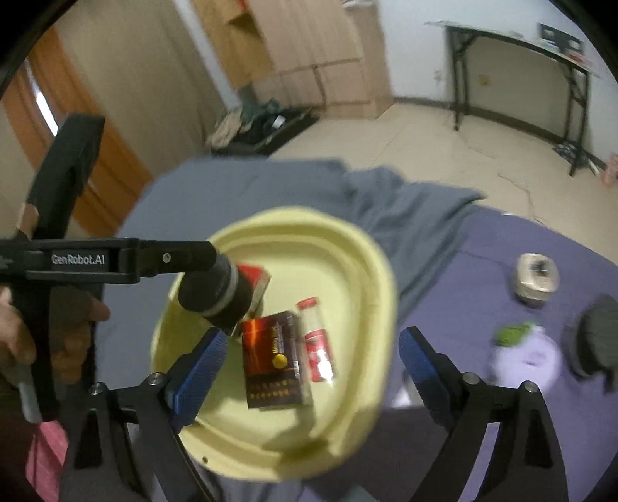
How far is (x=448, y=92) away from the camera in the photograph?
4.471 ft

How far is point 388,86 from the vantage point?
159.3cm

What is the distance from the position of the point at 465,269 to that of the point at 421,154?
48.40 inches

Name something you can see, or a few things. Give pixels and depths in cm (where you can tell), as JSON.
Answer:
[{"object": "green cap", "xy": [511, 334]}, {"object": "purple cover", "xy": [483, 286], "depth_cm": 27.9}, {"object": "dark red cigarette box", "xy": [274, 363]}, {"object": "small red-labelled bottle", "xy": [319, 344]}, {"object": "small tin", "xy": [537, 278]}]

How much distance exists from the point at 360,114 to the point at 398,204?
163.7 centimetres

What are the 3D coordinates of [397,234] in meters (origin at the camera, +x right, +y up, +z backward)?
(0.151, 0.039, -0.374)

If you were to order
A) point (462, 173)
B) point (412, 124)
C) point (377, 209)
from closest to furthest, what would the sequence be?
point (377, 209)
point (462, 173)
point (412, 124)

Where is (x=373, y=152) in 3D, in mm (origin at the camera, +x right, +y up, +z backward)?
(420, 655, -1353)

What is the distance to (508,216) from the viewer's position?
313 millimetres

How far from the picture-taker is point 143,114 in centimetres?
129.7

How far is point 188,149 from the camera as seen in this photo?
1743mm

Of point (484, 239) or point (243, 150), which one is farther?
point (243, 150)

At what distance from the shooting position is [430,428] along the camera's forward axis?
21.3cm

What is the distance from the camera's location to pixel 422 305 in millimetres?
305

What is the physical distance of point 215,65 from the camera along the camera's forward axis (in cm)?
152.6

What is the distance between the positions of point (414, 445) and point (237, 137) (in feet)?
6.64

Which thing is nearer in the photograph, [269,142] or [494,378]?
[494,378]

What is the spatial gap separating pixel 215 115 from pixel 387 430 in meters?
2.38
